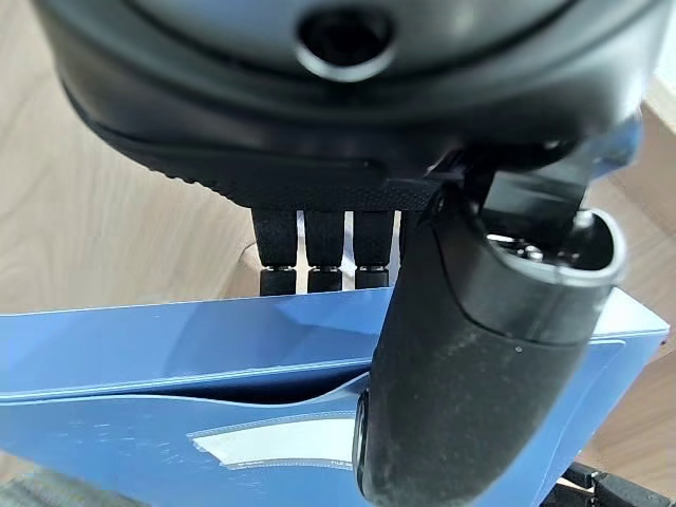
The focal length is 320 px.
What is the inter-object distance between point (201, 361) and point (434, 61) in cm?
10.2

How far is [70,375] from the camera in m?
0.101

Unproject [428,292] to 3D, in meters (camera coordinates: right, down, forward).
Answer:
(0.015, 0.005, 0.061)

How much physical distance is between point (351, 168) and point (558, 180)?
0.036m

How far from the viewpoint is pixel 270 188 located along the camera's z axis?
0.085m

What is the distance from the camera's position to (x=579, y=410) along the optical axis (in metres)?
0.130

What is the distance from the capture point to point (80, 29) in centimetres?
4.2

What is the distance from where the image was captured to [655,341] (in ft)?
0.370

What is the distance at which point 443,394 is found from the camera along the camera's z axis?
63 mm

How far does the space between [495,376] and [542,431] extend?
10.7 centimetres

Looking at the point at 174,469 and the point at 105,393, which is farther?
the point at 174,469

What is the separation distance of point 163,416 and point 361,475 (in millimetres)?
65

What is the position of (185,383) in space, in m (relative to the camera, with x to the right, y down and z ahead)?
(-0.051, 0.036, 0.099)

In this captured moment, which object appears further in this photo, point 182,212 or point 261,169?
point 182,212

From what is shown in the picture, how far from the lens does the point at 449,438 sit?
68 millimetres

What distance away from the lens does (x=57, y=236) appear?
0.224 metres

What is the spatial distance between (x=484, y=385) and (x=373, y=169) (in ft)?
0.152

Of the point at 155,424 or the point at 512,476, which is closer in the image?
the point at 155,424

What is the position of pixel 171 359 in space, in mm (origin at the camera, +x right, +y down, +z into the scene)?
(-58, 30, 103)

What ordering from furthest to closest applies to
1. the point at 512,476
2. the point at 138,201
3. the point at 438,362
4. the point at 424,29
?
1. the point at 138,201
2. the point at 512,476
3. the point at 438,362
4. the point at 424,29

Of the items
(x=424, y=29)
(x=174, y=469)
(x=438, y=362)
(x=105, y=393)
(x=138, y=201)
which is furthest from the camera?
(x=138, y=201)

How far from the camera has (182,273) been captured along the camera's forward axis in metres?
0.354

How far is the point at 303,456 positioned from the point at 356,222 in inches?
3.84
